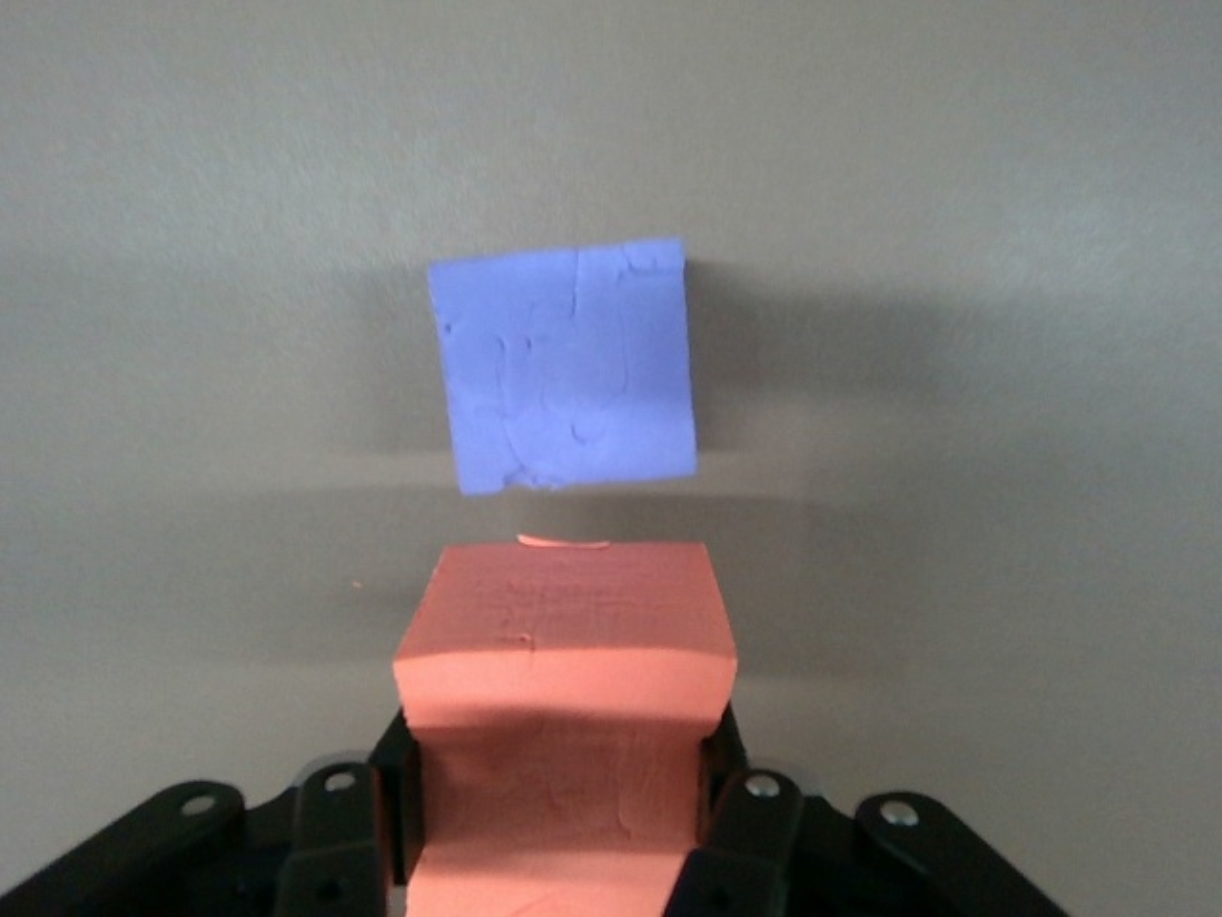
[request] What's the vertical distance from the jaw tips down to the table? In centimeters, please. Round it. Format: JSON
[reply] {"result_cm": 10}
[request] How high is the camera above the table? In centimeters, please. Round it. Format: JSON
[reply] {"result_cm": 24}
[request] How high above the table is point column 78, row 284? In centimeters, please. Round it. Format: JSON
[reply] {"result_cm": 0}
